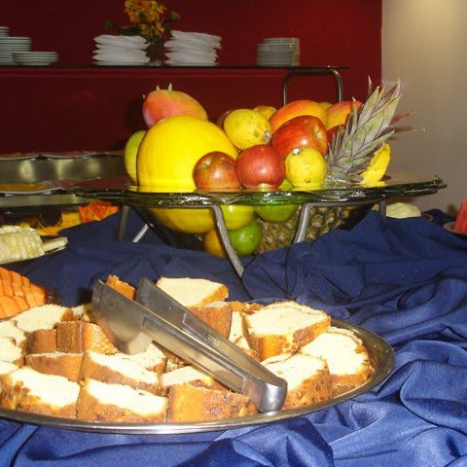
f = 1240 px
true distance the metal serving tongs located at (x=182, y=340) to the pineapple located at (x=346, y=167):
0.60 meters.
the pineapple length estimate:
0.28 meters.
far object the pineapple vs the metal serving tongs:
The pineapple.
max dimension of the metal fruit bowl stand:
0.44 meters.
